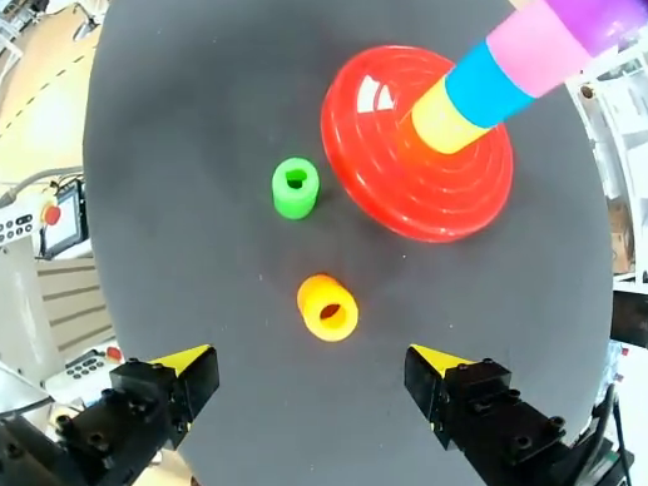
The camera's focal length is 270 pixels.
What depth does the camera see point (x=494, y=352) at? Looks like 8.0 in.
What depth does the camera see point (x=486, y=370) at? Looks like 2.5 in.
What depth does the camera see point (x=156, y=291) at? Looks like 6.6 in.
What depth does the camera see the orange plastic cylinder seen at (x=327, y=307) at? Looks like 5.4 in.
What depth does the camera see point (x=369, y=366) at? Looks like 7.3 in.
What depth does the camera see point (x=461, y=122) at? Looks like 5.1 in.
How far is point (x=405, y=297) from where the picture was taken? Close to 7.5 in.
